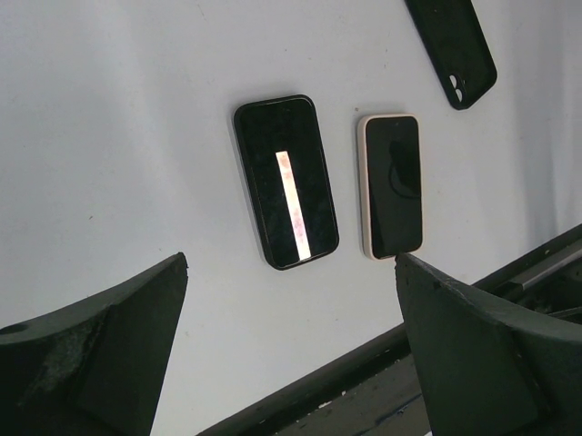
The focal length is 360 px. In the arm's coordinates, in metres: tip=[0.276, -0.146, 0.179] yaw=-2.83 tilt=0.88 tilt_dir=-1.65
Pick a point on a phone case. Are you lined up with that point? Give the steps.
Phone case: pixel (447, 23)
Going straight down, the gripper lands at: (209, 226)
Error right in the picture ≈ 0.260 m
Error up in the picture ≈ 0.210 m
Picture right, in the arm's axes = (cos(yaw), sin(yaw)) = (cos(-2.83), sin(-2.83)) = (-0.952, -0.307)
Picture up, in the arm's axes = (-sin(yaw), cos(yaw)) = (0.307, -0.952)
Move = error right · picture right + error up · picture up = 0.260 · (-0.952, -0.307) + 0.210 · (0.307, -0.952) = (-0.183, -0.280) m
Goal = tip + move = (0.276, -0.146) + (-0.183, -0.280) = (0.093, -0.426) m
Length of the move = √((-0.183)² + (-0.280)²) = 0.334 m
Lined up (within 0.02 m)? 0.334 ≥ 0.02, so no
